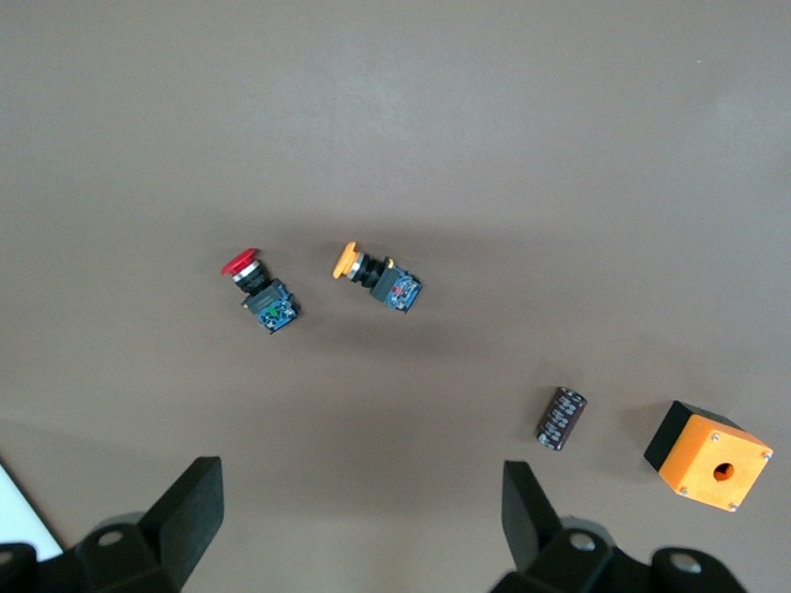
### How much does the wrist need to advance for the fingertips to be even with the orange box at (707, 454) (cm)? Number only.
28.6

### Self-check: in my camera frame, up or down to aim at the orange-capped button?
up

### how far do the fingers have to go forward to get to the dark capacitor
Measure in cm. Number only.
31.8

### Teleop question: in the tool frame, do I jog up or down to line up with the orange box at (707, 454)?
down

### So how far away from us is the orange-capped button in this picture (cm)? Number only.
44.9

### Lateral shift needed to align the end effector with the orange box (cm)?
31.7 right

